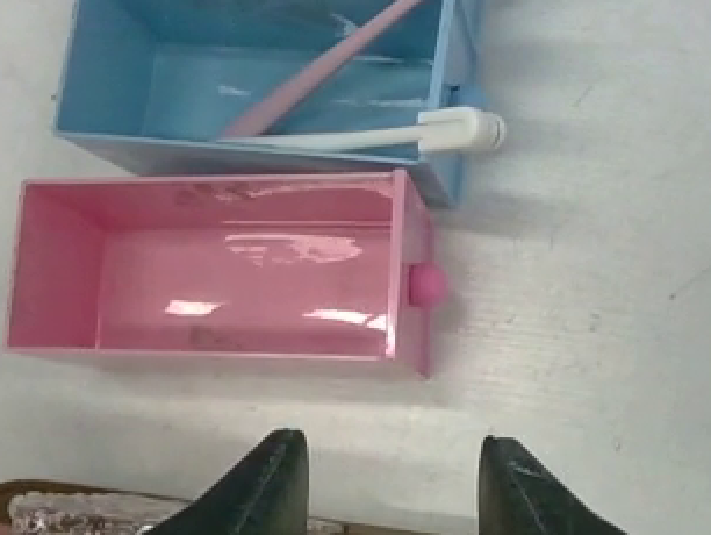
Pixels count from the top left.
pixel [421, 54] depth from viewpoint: 0.43 metres
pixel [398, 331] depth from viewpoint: 0.35 metres
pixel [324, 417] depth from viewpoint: 0.42 metres
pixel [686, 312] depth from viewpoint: 0.39 metres
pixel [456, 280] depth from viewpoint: 0.42 metres
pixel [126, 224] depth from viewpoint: 0.44 metres
